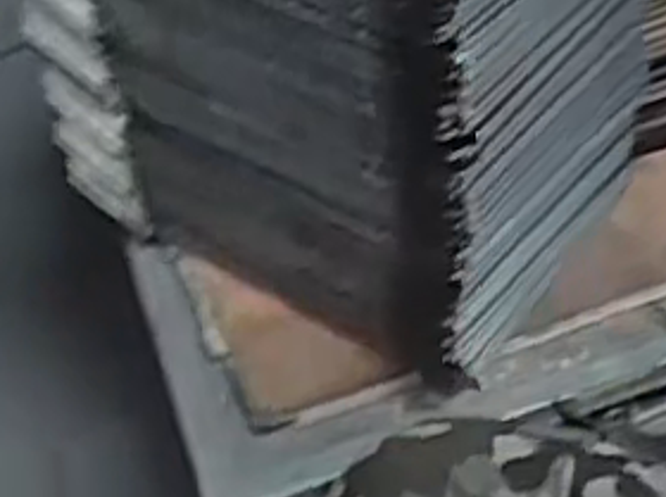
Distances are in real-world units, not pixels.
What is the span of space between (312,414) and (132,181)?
17.8 cm

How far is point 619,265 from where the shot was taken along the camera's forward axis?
29.79 inches

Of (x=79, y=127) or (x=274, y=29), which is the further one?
(x=79, y=127)

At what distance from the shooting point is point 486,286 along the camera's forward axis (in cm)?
69.4

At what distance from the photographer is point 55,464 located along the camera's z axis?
4.019 feet

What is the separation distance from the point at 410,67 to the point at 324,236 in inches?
6.10

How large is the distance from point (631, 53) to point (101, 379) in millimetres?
700

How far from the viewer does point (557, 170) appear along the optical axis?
700 millimetres

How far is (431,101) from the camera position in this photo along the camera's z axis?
568mm

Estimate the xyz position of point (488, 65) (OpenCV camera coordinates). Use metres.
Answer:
(0.069, -0.081, 0.583)

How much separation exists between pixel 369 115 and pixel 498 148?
7.6cm

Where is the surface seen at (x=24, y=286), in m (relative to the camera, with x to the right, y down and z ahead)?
(-0.293, 0.036, 1.286)

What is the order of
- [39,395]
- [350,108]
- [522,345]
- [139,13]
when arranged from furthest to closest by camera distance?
[39,395], [522,345], [139,13], [350,108]

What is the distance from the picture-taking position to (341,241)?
0.680m

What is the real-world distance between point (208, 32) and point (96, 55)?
0.089 metres

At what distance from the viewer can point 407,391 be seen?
0.723 meters

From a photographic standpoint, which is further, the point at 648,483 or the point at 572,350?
the point at 572,350

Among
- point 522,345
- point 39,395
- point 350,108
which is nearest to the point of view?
point 350,108

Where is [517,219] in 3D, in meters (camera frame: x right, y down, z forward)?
(0.094, -0.015, 0.682)

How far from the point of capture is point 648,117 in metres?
0.755

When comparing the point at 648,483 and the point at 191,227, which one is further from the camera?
the point at 191,227

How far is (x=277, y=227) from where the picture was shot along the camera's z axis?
27.75 inches

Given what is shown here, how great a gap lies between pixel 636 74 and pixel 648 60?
0.010 meters
